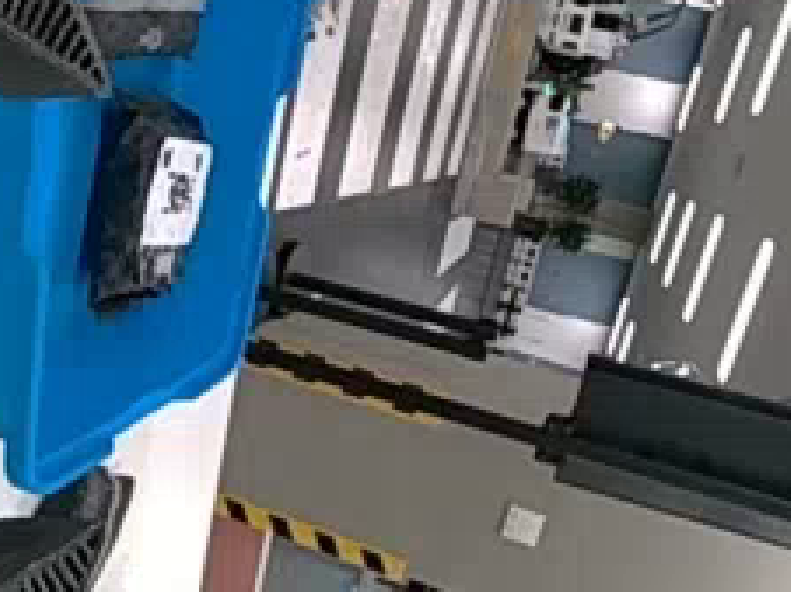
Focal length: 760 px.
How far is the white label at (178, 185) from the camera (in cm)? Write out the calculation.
Real size ≈ 6.7 cm
Edges: (165, 247), (188, 140)
Size in pixels = √((188 − 165)² + (247 − 140)²) = 109 px
Depth = focal length × real size / size in pixels = 760 × 6.7 / 109 = 46.7 cm
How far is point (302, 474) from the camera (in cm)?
282.8
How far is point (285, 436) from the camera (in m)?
2.818
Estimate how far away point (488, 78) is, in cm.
678.6
